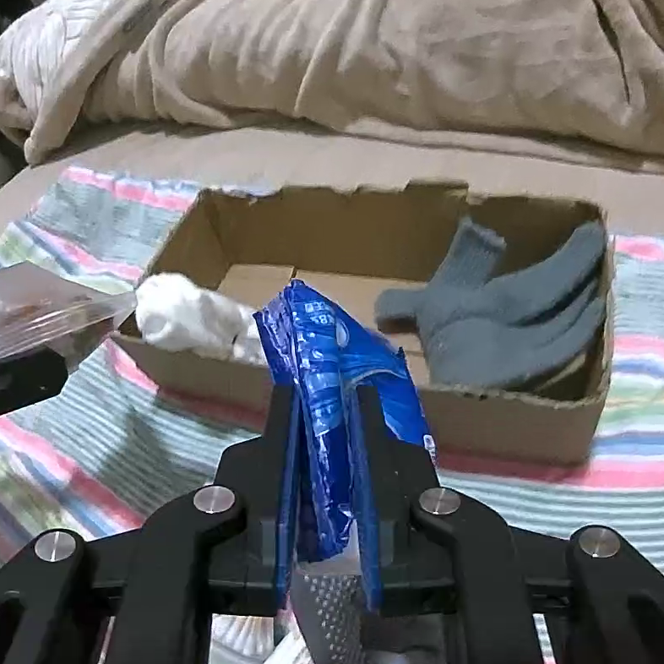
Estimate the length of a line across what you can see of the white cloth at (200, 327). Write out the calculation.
True span ~ 3.3 cm
Endpoints: (195, 355), (207, 290)
Apparent span = sqrt((207 - 195)**2 + (355 - 290)**2) = 66 px
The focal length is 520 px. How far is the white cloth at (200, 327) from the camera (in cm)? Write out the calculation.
Depth = focal length * true span / apparent span = 520 * 3.3 / 66 = 26.0 cm
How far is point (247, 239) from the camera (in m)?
0.356
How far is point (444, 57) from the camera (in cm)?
43.6
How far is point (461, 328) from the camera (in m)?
0.244
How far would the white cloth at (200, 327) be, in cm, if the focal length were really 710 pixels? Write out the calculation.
Depth = focal length * true span / apparent span = 710 * 3.3 / 66 = 35.5 cm
